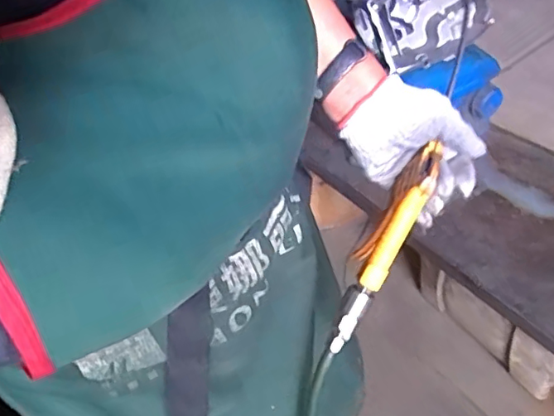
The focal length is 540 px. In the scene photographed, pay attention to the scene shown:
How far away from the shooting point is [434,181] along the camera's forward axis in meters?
0.457

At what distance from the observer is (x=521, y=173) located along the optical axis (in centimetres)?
120.8

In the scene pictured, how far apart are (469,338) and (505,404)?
176 millimetres

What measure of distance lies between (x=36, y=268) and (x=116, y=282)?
0.143ft

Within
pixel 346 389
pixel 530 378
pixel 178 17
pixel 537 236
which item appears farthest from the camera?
pixel 530 378

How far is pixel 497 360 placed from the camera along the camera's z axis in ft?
4.203

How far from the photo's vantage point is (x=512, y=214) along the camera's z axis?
108.9 cm

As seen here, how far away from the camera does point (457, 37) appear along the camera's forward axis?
1094 mm

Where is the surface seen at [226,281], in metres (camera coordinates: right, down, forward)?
(-0.038, 0.056, 0.412)

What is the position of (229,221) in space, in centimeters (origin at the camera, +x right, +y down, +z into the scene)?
(-2.7, 0.8, 31.0)

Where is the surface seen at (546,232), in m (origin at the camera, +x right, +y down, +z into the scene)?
(0.529, 0.048, 1.041)

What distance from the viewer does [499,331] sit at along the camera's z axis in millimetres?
1171

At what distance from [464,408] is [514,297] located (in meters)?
0.395

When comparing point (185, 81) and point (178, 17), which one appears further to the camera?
point (185, 81)

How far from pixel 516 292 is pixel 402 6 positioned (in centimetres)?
61.7

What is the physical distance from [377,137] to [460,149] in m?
0.085

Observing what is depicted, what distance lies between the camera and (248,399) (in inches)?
20.99

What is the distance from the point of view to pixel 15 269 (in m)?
0.217

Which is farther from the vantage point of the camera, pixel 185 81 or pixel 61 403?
pixel 61 403

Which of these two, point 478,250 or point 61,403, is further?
point 478,250

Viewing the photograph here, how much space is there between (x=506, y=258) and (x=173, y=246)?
2.836 feet

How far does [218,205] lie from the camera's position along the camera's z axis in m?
0.296

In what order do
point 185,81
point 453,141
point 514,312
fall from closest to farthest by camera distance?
point 185,81, point 453,141, point 514,312
